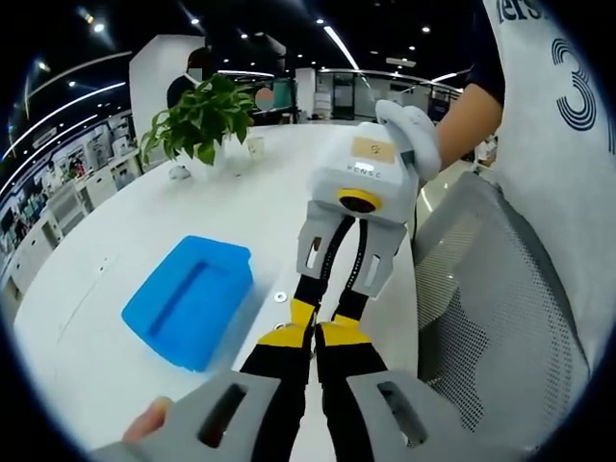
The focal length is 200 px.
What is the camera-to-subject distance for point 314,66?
16.072 feet

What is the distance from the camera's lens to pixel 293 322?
0.532 ft

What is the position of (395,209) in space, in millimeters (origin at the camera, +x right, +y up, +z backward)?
(51, 14, -117)

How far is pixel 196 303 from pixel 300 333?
0.208 meters

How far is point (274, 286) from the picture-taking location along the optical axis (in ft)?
0.887

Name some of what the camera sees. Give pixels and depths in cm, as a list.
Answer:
- potted plant (197, 119): 40.7 cm

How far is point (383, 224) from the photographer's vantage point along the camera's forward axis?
0.158 meters

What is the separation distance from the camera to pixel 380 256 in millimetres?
157

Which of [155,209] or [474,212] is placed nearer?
[474,212]

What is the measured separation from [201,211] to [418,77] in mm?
6716

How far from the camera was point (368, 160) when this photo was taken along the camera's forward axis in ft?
0.341

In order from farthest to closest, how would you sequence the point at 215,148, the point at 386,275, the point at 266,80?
the point at 266,80
the point at 215,148
the point at 386,275

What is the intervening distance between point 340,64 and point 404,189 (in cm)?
681.9

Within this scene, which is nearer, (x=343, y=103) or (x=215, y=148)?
(x=215, y=148)

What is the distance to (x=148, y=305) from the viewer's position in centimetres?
19.4

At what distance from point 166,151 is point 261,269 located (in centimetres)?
55.5

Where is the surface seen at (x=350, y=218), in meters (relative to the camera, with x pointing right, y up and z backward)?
(0.033, 0.012, -0.172)

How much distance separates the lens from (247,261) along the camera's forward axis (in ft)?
0.818
